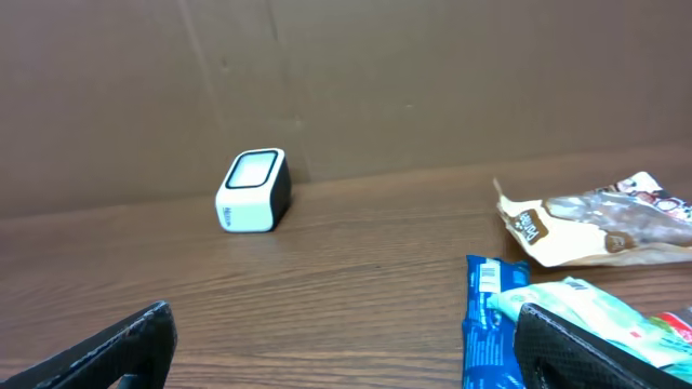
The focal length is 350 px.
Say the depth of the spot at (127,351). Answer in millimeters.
75mm
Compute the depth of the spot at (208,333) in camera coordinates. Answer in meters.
0.354m
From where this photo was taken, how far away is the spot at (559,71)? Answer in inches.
20.9in
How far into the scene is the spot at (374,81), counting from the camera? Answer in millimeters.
574mm
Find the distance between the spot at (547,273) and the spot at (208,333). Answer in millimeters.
344mm
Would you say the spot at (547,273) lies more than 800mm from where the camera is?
No
